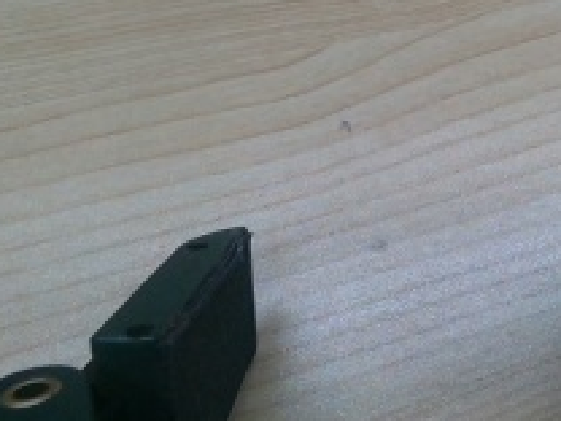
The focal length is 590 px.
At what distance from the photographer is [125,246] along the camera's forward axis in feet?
0.404

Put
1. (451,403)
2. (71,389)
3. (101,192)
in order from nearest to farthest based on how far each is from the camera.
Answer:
(71,389) < (451,403) < (101,192)

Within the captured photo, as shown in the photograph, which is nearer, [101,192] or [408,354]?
[408,354]

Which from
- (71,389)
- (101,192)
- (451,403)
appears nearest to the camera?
(71,389)

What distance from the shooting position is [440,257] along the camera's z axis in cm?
11.1

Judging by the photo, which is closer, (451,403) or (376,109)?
(451,403)

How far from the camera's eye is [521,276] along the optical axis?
0.349 feet

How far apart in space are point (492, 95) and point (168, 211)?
7.7cm

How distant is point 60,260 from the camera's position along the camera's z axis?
0.124 m

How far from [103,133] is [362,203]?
6.1 centimetres

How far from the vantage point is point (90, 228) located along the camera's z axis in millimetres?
127

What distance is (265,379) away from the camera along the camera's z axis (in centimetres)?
10.4

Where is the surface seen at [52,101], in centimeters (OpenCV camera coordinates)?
(-5.2, -2.5, 14.7)

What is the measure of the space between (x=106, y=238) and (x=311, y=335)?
0.047 m

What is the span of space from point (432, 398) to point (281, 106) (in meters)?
0.073

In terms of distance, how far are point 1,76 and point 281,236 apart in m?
0.083

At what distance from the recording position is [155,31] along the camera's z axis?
0.156m

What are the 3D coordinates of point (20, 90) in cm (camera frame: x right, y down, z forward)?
(-6.0, -2.8, 15.0)

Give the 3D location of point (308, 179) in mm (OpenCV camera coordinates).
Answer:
(6, -7, 125)

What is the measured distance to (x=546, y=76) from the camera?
0.132m

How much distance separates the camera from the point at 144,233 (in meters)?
0.124

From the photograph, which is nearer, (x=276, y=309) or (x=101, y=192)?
(x=276, y=309)
